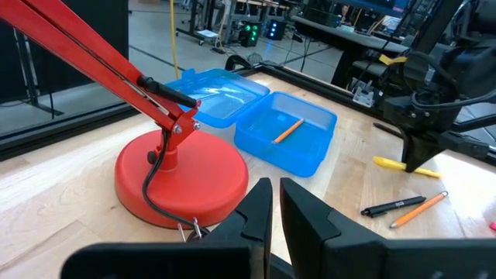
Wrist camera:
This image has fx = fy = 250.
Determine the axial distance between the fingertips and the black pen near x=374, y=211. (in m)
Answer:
0.177
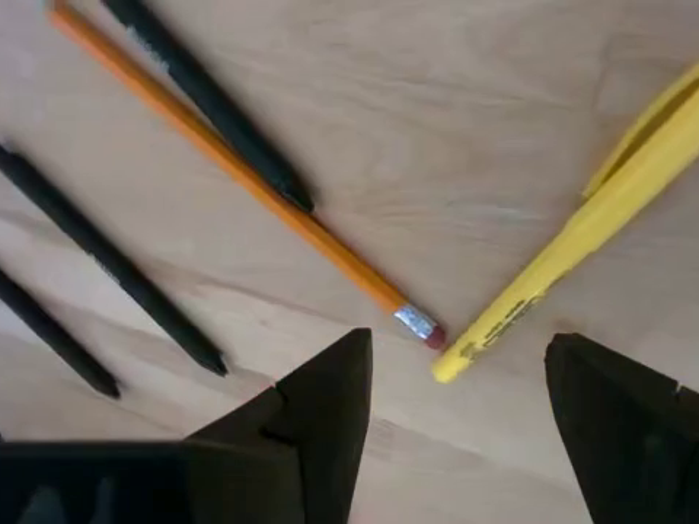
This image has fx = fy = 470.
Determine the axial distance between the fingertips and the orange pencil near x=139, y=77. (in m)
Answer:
0.081
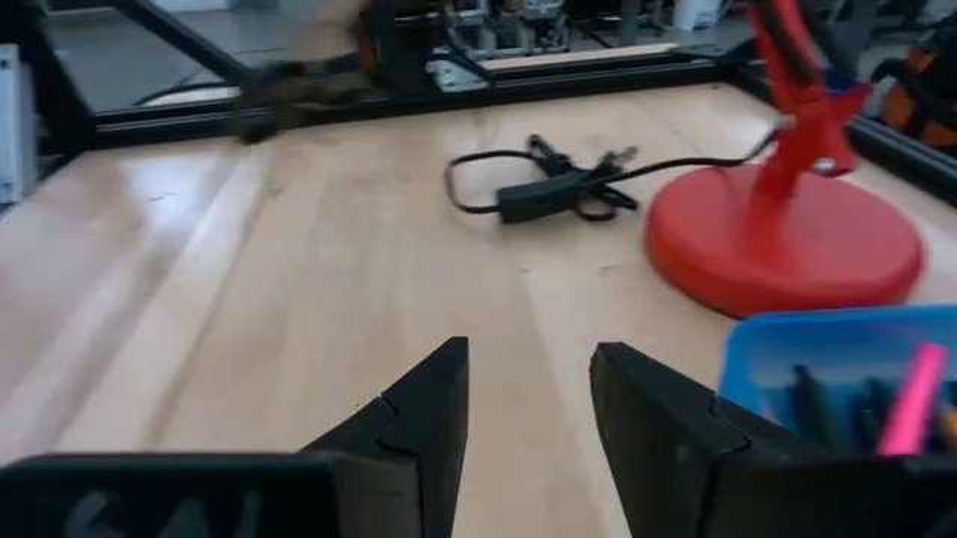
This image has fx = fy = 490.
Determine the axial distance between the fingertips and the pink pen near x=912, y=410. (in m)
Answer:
0.059
